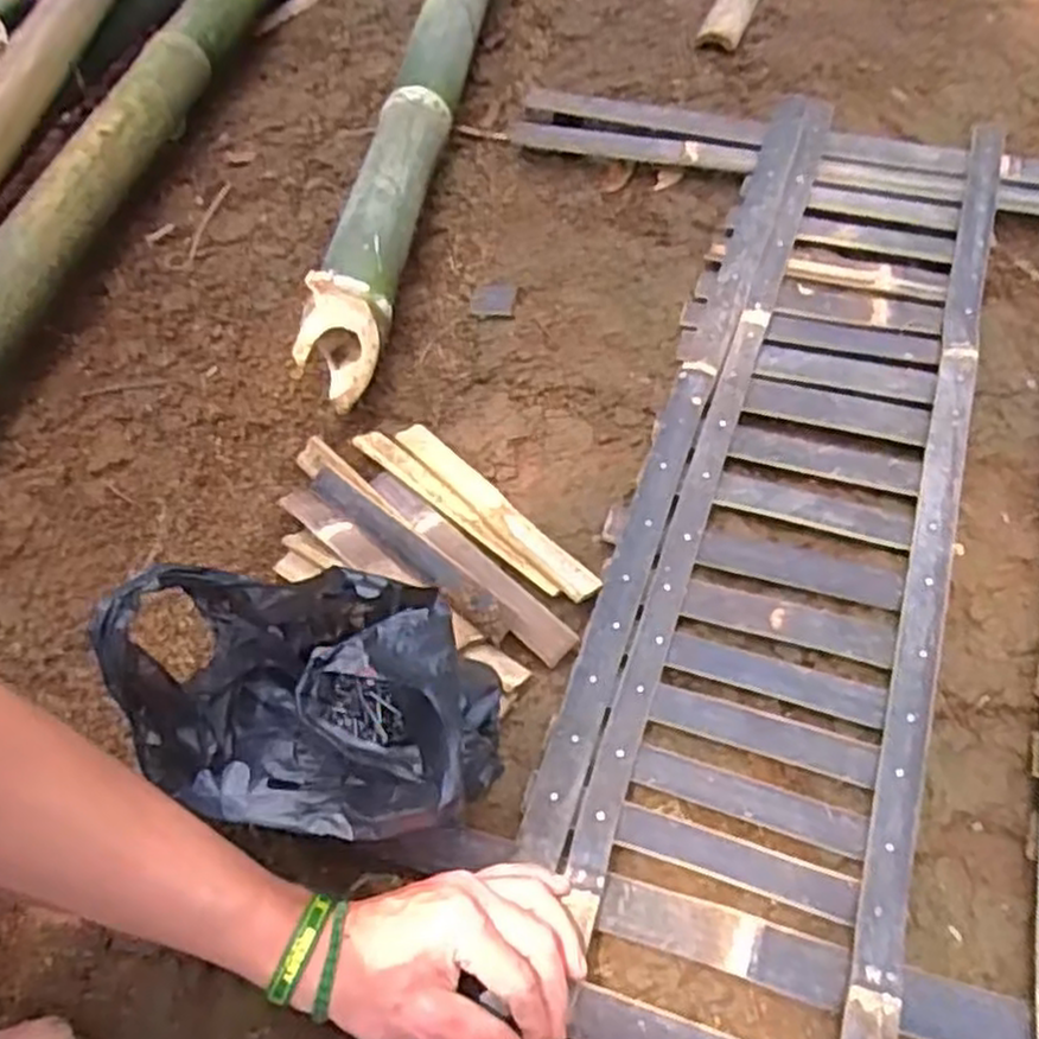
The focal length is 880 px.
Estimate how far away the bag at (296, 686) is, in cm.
49.4
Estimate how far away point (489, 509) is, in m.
0.639
